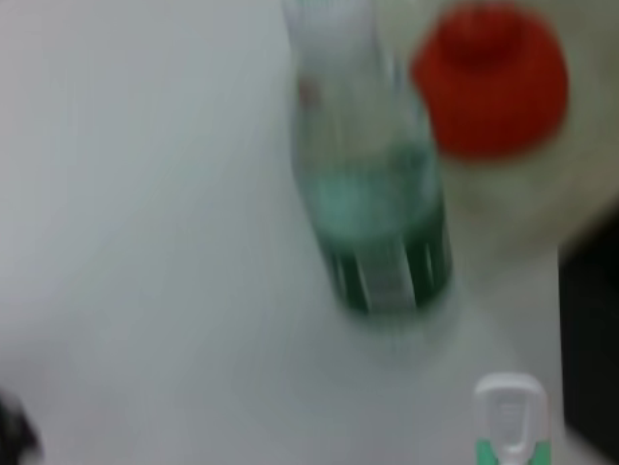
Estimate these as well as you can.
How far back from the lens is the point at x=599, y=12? The camera is 476 millimetres from the point at x=599, y=12.
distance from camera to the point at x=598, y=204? The point at x=598, y=204 sits about 422 millimetres away.
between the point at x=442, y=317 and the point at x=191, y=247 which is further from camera The farther one is the point at x=191, y=247.
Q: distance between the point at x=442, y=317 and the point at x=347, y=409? The distance is about 63 millimetres.
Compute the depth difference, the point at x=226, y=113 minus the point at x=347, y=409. Something like 158 millimetres.
